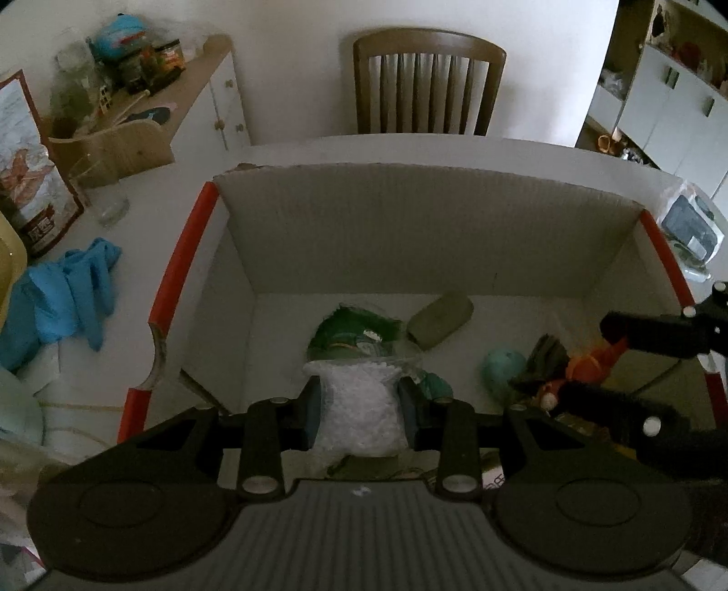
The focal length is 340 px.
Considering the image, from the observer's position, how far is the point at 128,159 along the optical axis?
1.139ft

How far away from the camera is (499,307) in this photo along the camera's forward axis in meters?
0.240

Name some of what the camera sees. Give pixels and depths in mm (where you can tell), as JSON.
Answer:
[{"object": "glass", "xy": [107, 200]}, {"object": "teal ball", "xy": [503, 371], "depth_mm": 191}, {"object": "orange toy keychain", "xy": [592, 366], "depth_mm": 125}, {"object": "snack bag", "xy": [27, 182]}, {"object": "plastic-wrapped pack", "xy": [690, 227]}, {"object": "blue cloth", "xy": [59, 296]}]

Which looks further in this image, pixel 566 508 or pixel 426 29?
pixel 426 29

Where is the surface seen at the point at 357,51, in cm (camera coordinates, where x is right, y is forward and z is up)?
(-0.7, 68.1, 62.8)

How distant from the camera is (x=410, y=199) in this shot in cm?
18.2

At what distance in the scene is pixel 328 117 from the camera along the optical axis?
3.099 ft

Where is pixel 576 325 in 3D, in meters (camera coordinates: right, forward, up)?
(0.171, 0.230, -0.018)

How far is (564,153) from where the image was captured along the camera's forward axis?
37.9cm

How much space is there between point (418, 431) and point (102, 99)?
787mm

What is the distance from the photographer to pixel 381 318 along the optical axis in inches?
8.97

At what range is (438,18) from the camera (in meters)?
0.698

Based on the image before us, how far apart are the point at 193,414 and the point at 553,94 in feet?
4.477

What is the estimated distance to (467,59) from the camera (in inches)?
29.82

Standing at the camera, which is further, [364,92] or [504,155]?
[364,92]

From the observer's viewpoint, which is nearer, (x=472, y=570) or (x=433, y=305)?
(x=472, y=570)

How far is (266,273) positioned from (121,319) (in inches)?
5.60

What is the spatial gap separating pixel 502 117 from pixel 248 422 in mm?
1262
